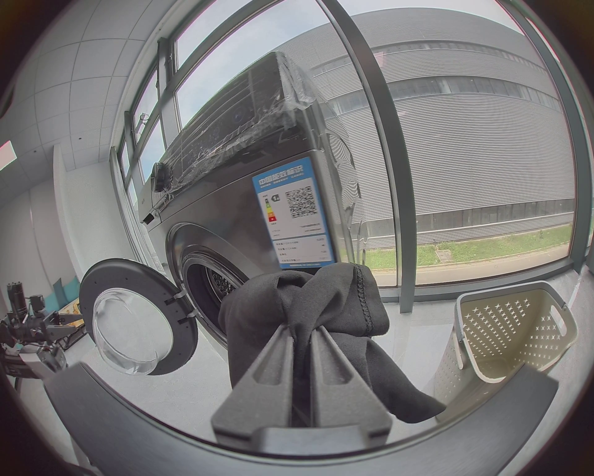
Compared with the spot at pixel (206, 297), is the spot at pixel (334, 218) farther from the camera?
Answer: no
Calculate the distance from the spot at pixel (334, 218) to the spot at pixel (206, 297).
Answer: 480 millimeters
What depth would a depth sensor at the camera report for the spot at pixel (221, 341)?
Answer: 457 millimeters
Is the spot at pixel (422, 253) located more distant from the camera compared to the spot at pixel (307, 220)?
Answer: yes
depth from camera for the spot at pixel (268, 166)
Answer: 148 millimeters
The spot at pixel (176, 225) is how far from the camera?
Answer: 279 millimeters
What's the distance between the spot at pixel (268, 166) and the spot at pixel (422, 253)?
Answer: 854 millimeters
